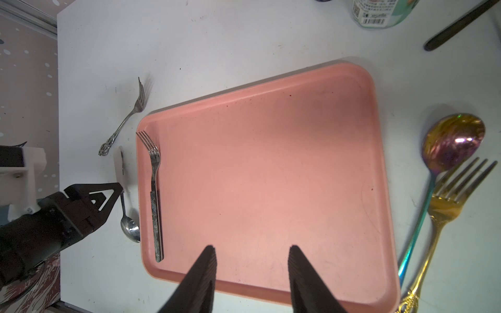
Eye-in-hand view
If the ornate silver fork at 139,104 were turned to face the spoon at 454,137, would it be facing to the right or left in the photo? Format: JSON
=> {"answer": "right"}
Cropping away the half of the image without the ornate silver fork at 139,104, which half would be kept, left or right? Format: JSON
=> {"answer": "left"}
To set a cup down right next to the spoon at 454,137, which side of the image should it go on, right or left? Format: JSON
=> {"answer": "right"}
If the camera's view of one object were obstructed by the other after lining them up, which would be getting obstructed, the ornate silver fork at 139,104 or the spoon at 454,137? Format: JSON
=> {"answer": "the ornate silver fork"}
If the spoon at 454,137 were moved to exactly where the ornate silver fork at 139,104 is, would it look bigger in the photo? Format: JSON
=> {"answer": "no"}
